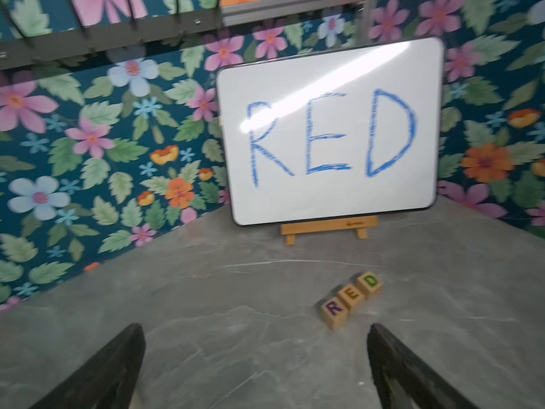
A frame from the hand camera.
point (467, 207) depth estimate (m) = 0.566
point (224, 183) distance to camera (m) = 0.625
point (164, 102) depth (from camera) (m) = 0.465
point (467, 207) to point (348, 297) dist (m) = 0.406
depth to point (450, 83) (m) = 0.541
